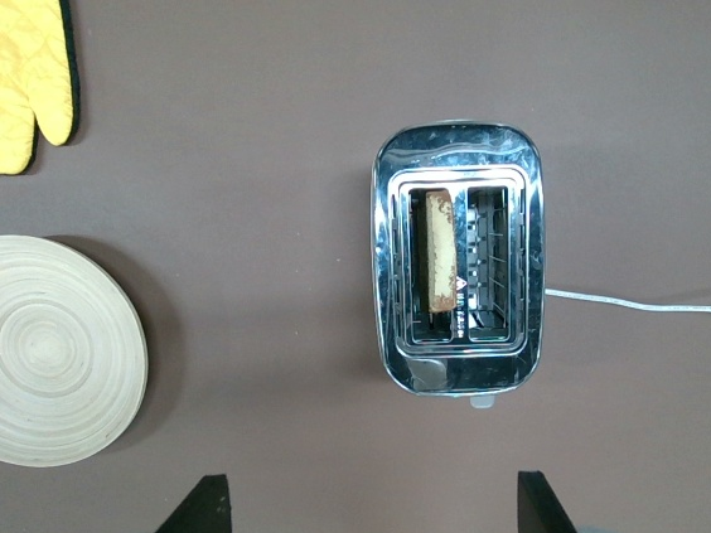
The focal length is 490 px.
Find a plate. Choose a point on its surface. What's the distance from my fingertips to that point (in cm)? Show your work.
Where the fingertips would meet: at (374, 482), depth ≈ 16.4 cm
Plate: at (73, 358), depth ≈ 63.5 cm
Ahead = object depth − fingertip depth = 63.5 − 16.4 = 47.1 cm
Right of the fingertips ≈ -42.7 cm
Down from the fingertips ≈ 1.1 cm
Total distance = √(ahead² + right² + down²) = √(47.1² + (-42.7)² + 1.1²) = 63.6 cm
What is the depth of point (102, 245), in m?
0.63
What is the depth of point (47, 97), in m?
0.58
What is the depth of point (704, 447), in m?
0.65
